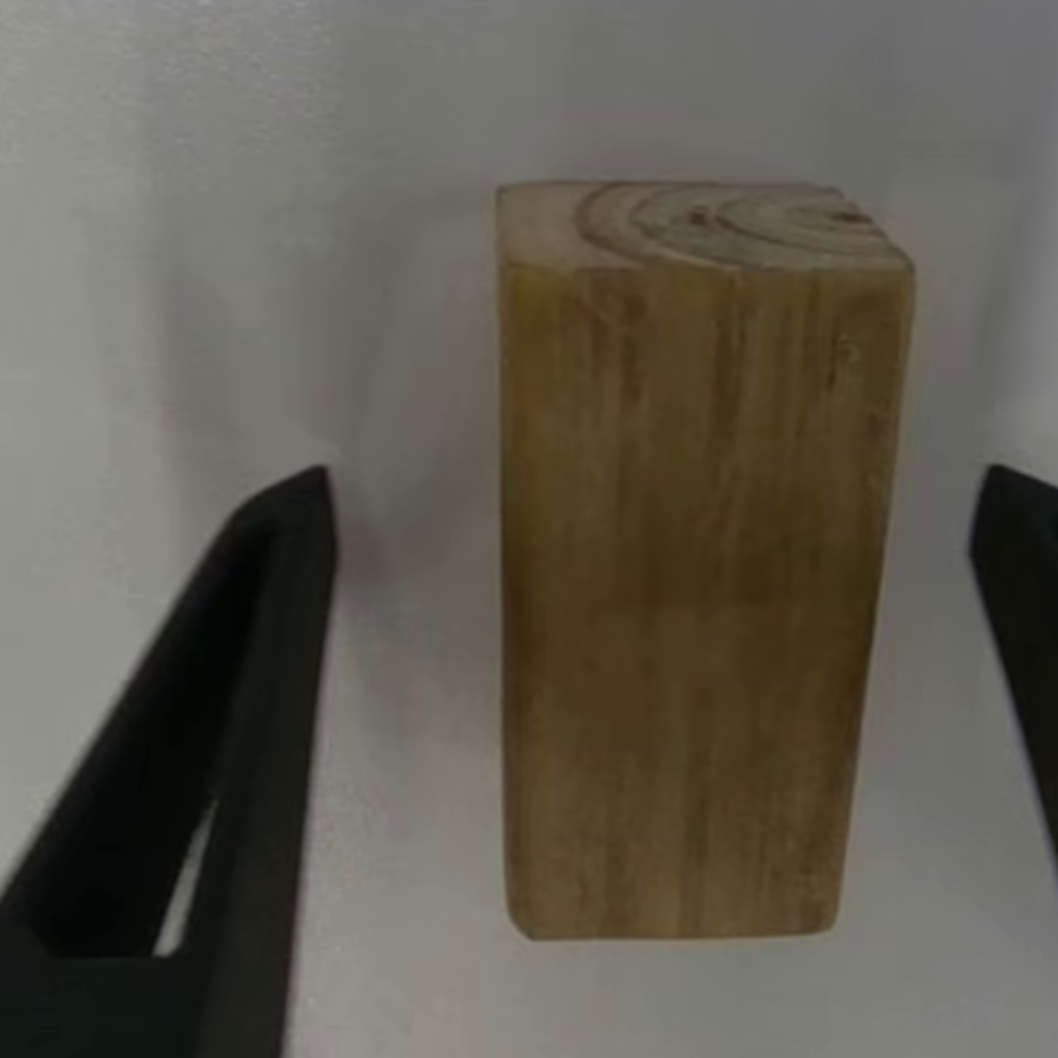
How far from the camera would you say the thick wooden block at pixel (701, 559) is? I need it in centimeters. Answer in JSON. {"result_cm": 10.9}
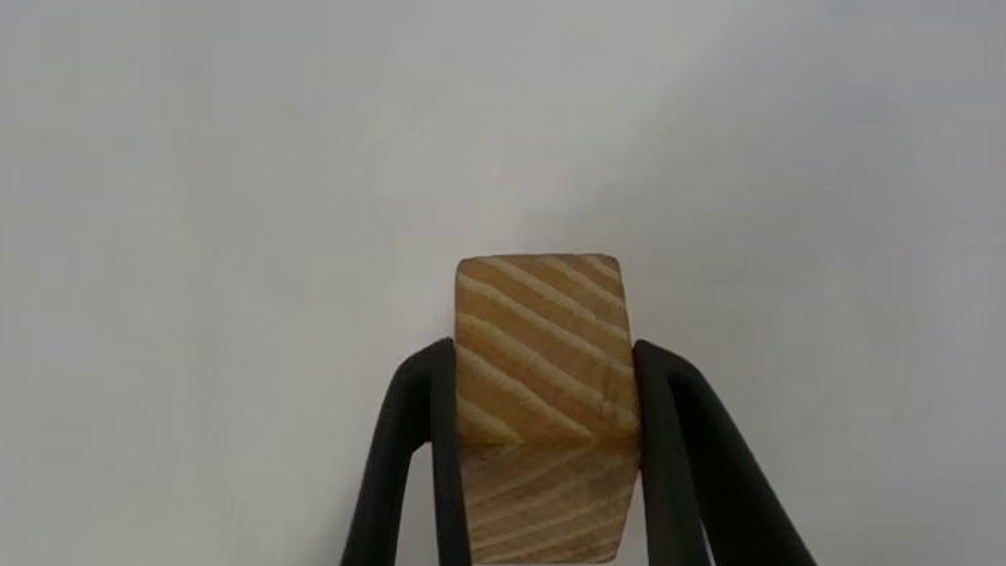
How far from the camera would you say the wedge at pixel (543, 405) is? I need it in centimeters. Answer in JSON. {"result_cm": 11.9}
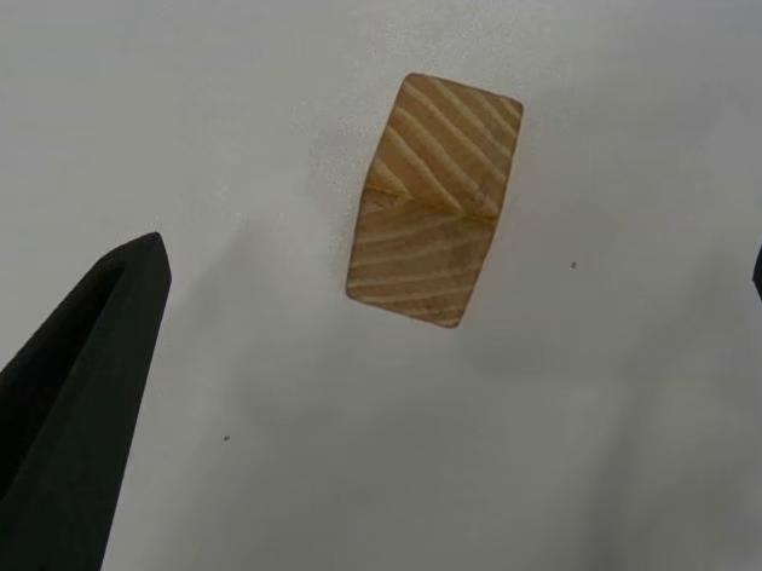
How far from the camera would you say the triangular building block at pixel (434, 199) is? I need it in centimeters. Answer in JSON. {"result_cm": 13.7}
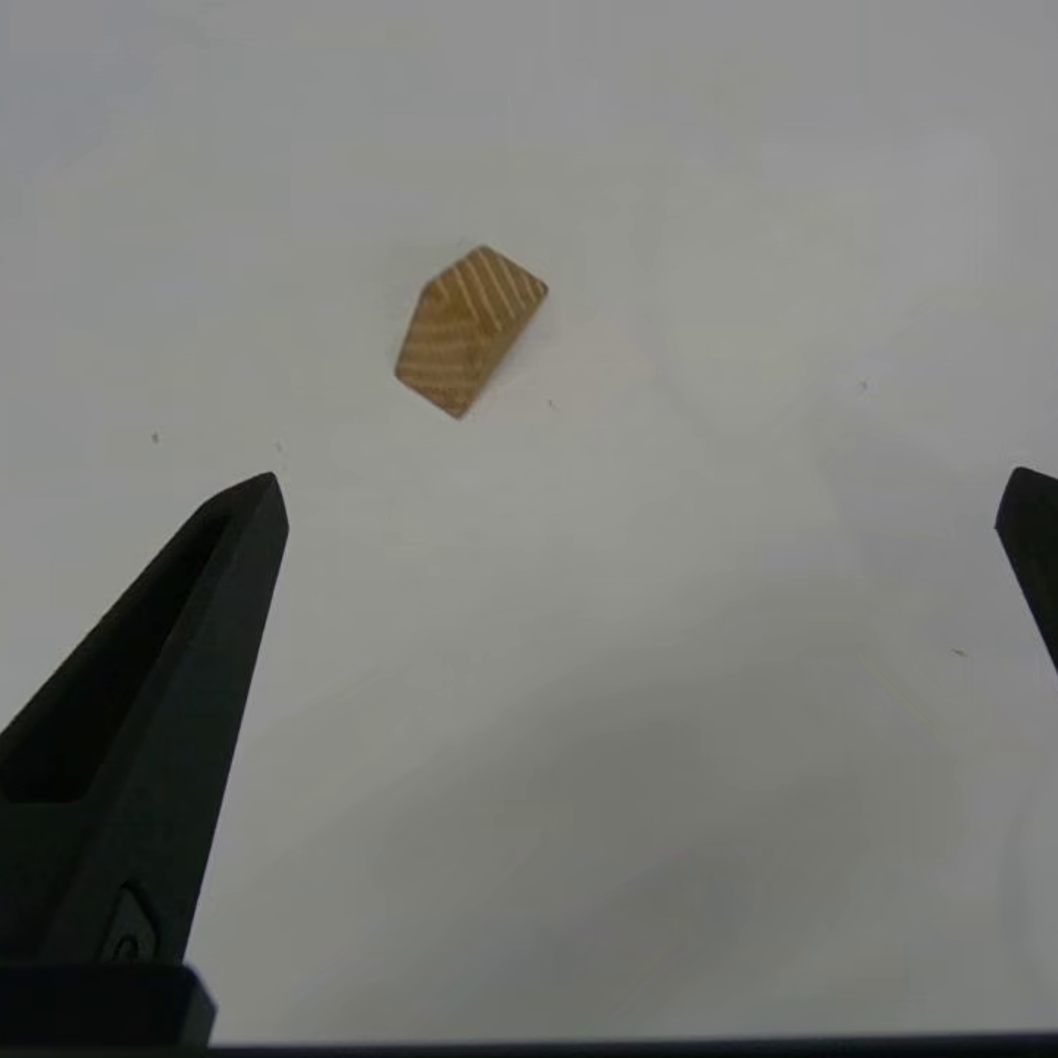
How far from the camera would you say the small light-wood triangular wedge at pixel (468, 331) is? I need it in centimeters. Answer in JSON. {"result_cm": 26.1}
